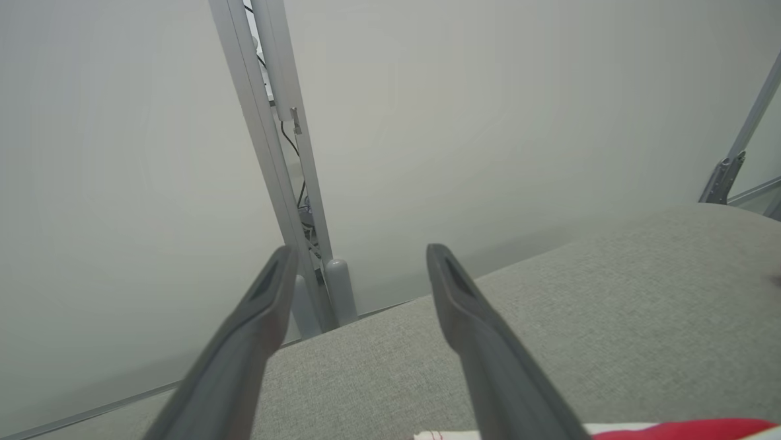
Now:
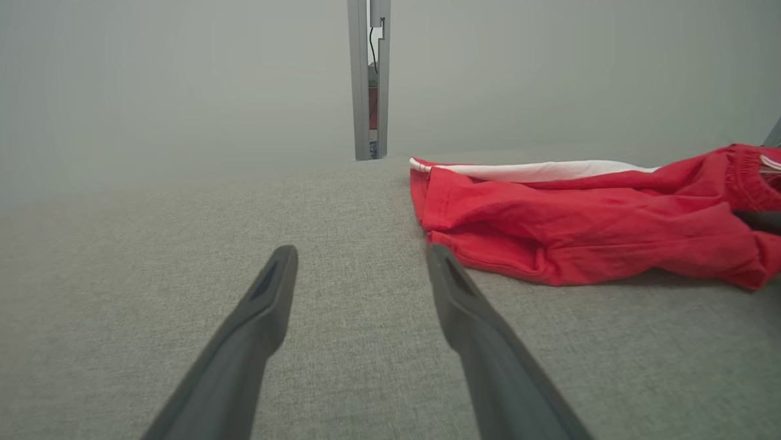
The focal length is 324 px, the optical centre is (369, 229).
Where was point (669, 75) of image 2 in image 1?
[626, 108]
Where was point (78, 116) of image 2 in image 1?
out of view
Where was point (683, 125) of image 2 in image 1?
[644, 153]
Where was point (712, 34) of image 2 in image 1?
[666, 57]
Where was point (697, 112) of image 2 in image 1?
[656, 137]
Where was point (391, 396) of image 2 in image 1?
out of view
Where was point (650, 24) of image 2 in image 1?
[603, 60]
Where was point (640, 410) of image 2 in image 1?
out of view
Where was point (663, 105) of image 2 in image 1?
[623, 139]
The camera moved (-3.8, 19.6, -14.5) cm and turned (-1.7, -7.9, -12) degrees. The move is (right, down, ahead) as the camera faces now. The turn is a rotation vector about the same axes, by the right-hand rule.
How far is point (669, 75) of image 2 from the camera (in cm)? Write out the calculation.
Match in image 1: (626, 108)
Lens distortion: too large to triangulate
Depth by eye ≈ 65.2 cm
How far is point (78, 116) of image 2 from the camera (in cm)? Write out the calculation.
Match in image 1: out of view, so can't triangulate
Depth by eye ≈ 58.1 cm
